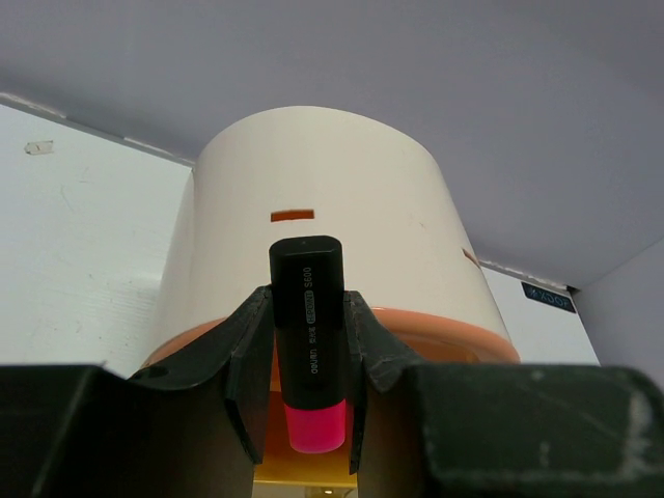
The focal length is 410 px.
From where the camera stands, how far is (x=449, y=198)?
11.50 inches

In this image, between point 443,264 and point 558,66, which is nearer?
point 443,264

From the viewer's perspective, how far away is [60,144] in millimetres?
487

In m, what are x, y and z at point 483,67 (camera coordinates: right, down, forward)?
(0.183, -0.212, 0.463)

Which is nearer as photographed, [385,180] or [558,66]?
[385,180]

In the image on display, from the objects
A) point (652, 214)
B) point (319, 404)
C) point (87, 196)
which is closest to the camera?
point (319, 404)

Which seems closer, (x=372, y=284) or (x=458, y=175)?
(x=372, y=284)

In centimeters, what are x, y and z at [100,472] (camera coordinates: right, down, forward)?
(-2.3, 2.2, 4.1)

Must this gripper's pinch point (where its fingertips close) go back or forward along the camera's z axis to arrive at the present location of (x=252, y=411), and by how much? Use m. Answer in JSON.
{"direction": "back", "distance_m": 0.048}

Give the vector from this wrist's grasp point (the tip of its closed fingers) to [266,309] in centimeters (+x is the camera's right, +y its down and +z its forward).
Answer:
(-1.2, 0.0, -2.8)

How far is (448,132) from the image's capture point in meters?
0.53

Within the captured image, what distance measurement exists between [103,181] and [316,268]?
435 millimetres

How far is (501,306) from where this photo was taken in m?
0.62

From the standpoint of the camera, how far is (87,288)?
39.2 cm

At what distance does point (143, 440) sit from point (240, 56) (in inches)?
19.45

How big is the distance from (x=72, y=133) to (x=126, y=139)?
0.07m

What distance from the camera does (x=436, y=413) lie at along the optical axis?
0.04m

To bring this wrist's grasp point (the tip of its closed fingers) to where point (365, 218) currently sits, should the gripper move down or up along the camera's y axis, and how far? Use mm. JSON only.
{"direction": "up", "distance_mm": 35}

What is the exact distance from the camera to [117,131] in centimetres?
55.3

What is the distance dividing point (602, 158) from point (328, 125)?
462 mm

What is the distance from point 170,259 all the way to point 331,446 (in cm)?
14.8

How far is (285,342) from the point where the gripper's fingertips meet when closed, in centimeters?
1.8

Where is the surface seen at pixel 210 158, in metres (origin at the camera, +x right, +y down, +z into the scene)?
(-0.080, -0.067, 0.287)

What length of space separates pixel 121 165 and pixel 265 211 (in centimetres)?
37.2

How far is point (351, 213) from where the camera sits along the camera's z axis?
21.4 cm

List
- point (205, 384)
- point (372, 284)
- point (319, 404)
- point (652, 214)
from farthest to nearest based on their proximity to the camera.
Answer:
point (652, 214), point (372, 284), point (319, 404), point (205, 384)

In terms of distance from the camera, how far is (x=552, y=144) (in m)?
0.53
